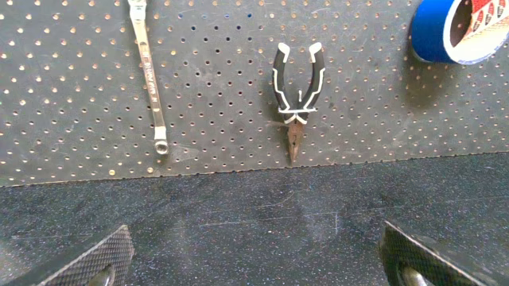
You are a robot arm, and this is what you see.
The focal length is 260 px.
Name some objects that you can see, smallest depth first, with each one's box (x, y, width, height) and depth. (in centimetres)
1. silver wrench: [128, 0, 41, 155]; 28.0 cm
2. blue tape roll: [411, 0, 98, 64]; 29.4 cm
3. black needle-nose pliers: [273, 42, 52, 121]; 32.2 cm

